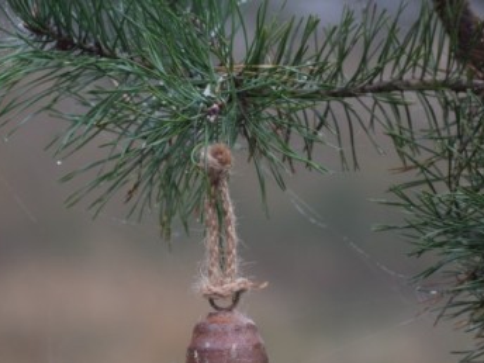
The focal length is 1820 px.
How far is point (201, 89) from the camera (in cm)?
81.7
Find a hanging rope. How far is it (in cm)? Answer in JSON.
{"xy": [221, 234], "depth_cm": 84.9}
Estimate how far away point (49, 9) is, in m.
0.82
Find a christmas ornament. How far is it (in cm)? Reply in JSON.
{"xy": [224, 329], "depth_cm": 84.1}
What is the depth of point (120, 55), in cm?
81.5
